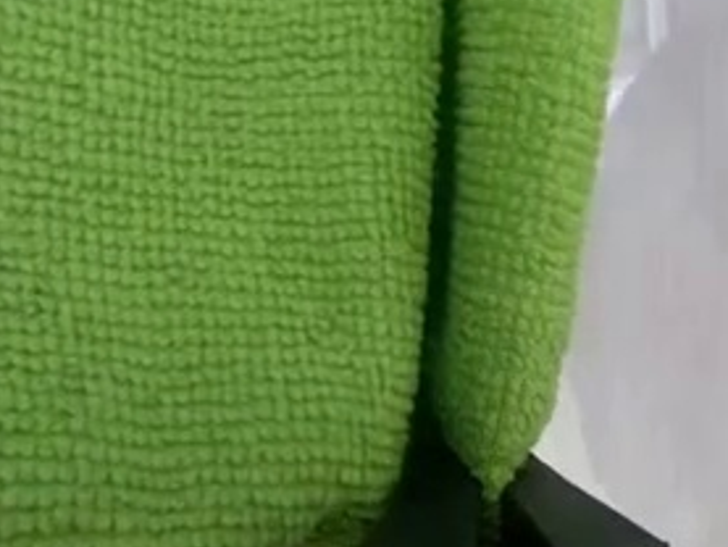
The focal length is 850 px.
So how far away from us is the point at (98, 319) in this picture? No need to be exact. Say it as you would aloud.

three inches

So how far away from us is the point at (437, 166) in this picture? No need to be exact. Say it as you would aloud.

four inches

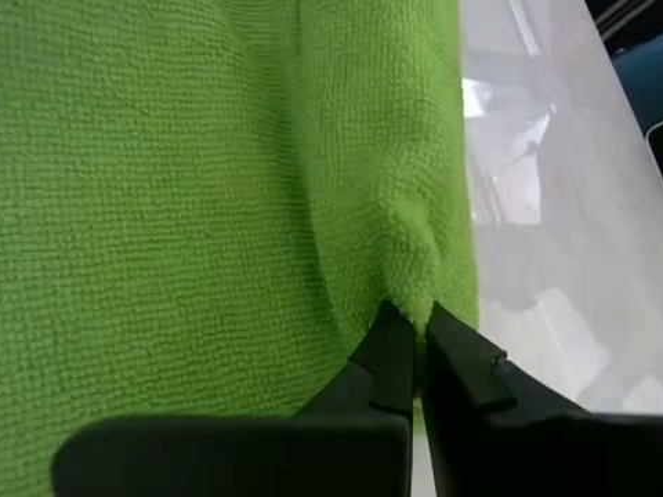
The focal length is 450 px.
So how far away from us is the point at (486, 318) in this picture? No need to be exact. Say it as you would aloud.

six inches

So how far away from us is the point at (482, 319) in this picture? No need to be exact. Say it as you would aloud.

six inches

